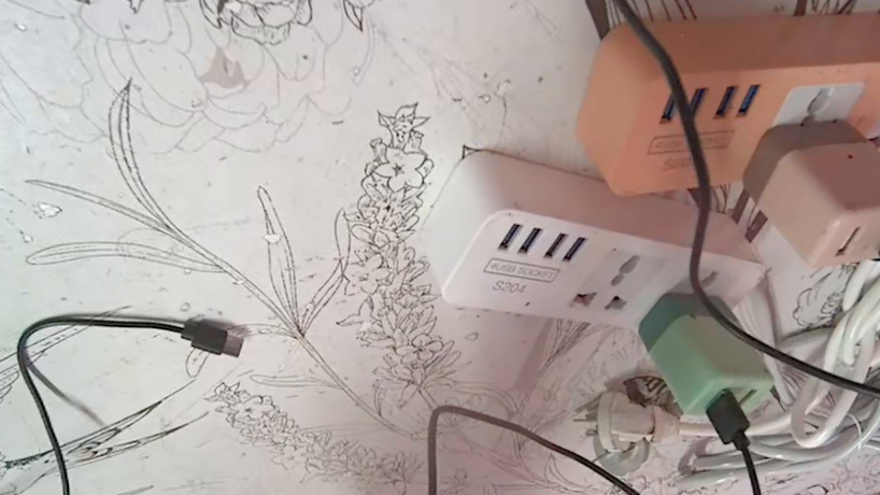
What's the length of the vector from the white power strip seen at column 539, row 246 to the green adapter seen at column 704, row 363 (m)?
0.089 meters
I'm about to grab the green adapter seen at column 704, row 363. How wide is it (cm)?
3.6 centimeters
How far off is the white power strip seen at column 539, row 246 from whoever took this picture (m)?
0.277 meters
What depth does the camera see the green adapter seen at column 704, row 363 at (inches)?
11.9 inches
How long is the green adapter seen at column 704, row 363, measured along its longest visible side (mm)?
61 millimeters
